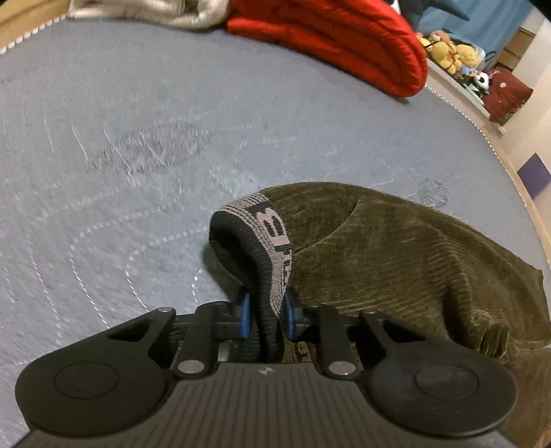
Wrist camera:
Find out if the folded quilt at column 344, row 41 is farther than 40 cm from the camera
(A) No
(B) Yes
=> B
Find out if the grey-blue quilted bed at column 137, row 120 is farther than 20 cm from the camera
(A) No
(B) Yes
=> B
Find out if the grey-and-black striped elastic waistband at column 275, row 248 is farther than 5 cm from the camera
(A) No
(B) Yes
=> B
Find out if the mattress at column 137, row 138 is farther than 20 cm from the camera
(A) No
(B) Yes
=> B
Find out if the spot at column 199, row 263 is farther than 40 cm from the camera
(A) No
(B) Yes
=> A
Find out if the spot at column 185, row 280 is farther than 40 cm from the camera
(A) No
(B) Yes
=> A
